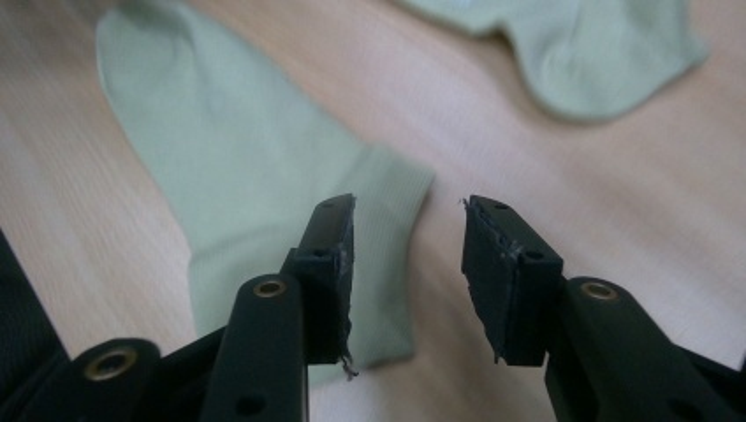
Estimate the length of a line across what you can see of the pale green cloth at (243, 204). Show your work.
Actual size ≈ 8.7 cm
Edge pixels: (190, 279), (314, 104)
Apparent size = √((314 − 190)² + (279 − 104)²) = 214 px
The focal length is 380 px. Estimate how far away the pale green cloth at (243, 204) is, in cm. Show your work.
Distance = focal length × actual size / apparent size = 380 × 8.7 / 214 = 15.4 cm
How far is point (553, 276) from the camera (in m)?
0.070
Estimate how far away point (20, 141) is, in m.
0.177
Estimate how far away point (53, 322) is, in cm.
14.5
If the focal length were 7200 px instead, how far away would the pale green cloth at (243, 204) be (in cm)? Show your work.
Distance = focal length × actual size / apparent size = 7200 × 8.7 / 214 = 292.7 cm
